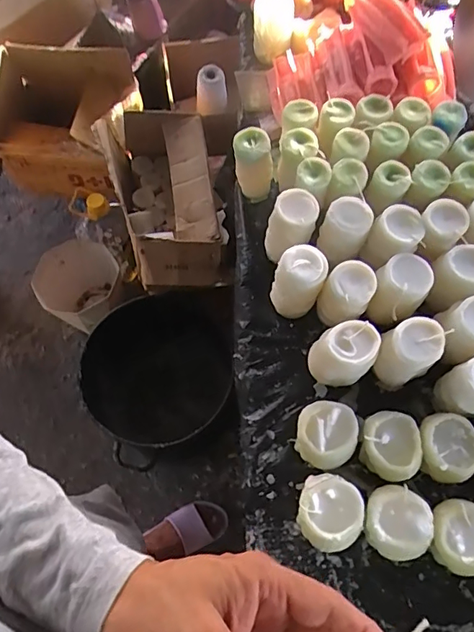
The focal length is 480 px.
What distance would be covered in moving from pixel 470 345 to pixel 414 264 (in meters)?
0.120

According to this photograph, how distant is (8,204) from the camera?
1.497 meters

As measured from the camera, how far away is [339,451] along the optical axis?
559 millimetres

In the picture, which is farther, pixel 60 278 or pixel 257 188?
pixel 60 278

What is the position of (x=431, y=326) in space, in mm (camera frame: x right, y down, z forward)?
(233, 13, 579)

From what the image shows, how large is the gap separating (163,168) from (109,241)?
0.236 m

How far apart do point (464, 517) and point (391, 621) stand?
146 millimetres

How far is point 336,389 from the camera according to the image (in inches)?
25.51

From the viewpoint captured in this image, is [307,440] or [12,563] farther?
[307,440]

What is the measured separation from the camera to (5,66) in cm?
123.2

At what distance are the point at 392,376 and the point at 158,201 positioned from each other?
0.810m

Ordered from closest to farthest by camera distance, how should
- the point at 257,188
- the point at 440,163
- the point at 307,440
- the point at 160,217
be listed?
the point at 307,440, the point at 440,163, the point at 257,188, the point at 160,217

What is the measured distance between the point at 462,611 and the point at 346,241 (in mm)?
462

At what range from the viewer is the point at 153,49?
1.473m

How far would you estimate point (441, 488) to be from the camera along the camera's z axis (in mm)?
603

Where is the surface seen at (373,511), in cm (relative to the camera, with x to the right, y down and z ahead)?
(15.2, 21.7, 53.6)

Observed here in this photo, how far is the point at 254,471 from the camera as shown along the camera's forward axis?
23.82 inches

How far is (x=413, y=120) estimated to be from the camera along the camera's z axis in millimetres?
712

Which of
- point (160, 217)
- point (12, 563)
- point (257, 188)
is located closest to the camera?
point (12, 563)

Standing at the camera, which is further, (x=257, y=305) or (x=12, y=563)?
(x=257, y=305)

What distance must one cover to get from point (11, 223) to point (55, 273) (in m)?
0.329

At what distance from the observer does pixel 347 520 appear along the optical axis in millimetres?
526

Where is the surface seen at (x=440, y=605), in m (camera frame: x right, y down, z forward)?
(0.234, 0.333, 0.555)
